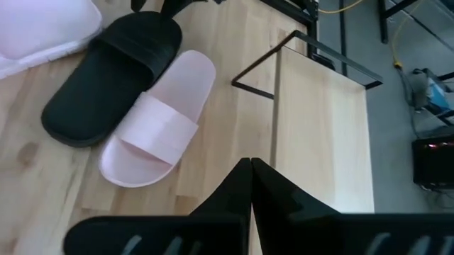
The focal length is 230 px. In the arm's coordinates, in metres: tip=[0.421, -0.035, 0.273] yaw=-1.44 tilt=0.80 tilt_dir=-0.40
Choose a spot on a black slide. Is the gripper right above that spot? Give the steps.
Black slide: pixel (133, 50)
Where the gripper would land: (153, 189)
Gap right in the image ≈ -0.057 m
Gap up in the image ≈ 0.186 m
Image right, in the arm's axes = (cos(yaw), sin(yaw)) = (cos(-1.44), sin(-1.44)) = (0.130, -0.991)
Image up, in the arm's axes = (-sin(yaw), cos(yaw)) = (0.991, 0.130)
Move = gap right * image right + gap up * image up = -0.057 * (0.130, -0.991) + 0.186 * (0.991, 0.130) = (0.177, 0.081) m
Goal = tip + move = (0.421, -0.035) + (0.177, 0.081) = (0.598, 0.046) m
Length of the move = sqrt(0.177^2 + 0.081^2) = 0.195 m
Lined up (within 0.02 m)? 0.195 >= 0.02, so no
